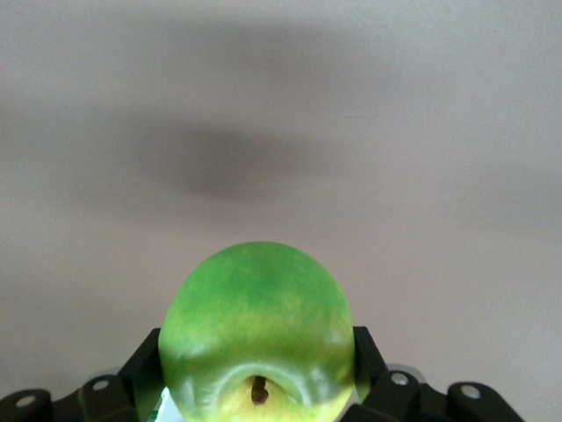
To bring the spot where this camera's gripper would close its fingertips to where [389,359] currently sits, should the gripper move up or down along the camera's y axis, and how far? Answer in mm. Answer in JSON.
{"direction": "down", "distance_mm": 175}

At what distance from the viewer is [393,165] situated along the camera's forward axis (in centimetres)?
37.7

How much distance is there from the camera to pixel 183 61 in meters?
0.344

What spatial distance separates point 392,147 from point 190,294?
29.9 centimetres

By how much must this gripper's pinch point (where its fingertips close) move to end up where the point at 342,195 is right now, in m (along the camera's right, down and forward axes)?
(0.080, -0.080, 0.239)

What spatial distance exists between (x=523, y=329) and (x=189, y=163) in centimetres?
51.0

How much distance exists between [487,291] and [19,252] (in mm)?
678

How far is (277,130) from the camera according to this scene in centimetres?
37.0

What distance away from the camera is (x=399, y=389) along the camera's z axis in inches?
4.00

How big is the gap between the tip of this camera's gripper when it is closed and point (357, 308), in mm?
357

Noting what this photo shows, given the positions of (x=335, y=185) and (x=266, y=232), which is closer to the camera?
(x=335, y=185)

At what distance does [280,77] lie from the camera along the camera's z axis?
1.123ft

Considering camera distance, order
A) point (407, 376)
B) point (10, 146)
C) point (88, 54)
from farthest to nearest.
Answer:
point (10, 146), point (88, 54), point (407, 376)

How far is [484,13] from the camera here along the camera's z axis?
0.971 feet

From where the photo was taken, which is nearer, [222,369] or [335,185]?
[222,369]

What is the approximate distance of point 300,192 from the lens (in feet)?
1.332

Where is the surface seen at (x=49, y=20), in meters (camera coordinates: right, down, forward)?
(-0.234, -0.192, 0.338)

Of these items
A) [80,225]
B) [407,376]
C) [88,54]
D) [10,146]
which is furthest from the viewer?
[80,225]

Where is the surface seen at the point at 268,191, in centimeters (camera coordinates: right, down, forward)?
(-1.8, -2.5, 41.0)

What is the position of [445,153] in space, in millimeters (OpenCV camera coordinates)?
(174, -63, 363)

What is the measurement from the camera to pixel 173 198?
1.412 ft

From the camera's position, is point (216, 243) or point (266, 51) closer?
point (266, 51)

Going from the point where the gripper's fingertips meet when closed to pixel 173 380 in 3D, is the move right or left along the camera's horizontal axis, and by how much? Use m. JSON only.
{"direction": "left", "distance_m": 0.030}

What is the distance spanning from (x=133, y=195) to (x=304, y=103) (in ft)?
0.808

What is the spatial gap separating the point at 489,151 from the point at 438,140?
0.056 m

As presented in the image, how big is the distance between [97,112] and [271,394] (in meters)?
0.375

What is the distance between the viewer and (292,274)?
132mm
